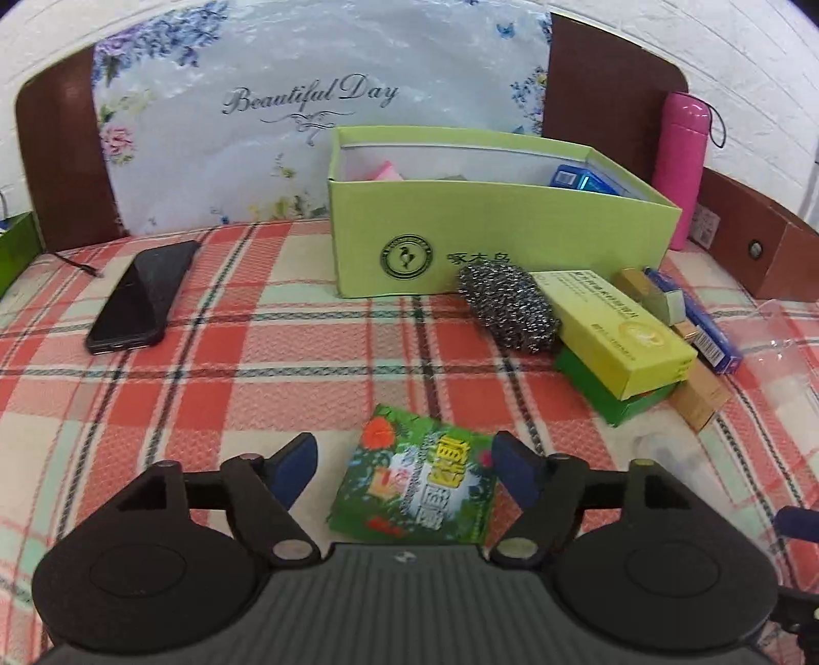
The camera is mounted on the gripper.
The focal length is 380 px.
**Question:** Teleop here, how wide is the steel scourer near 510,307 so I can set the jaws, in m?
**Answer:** about 0.045 m

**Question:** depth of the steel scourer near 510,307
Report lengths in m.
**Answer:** about 0.223 m

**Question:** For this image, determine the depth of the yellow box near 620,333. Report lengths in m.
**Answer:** about 0.194 m

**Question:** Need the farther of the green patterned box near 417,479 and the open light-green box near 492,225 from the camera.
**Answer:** the open light-green box

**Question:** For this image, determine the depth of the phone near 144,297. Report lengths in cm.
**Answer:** about 25.2 cm

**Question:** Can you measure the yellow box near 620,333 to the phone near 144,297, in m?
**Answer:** about 0.340 m

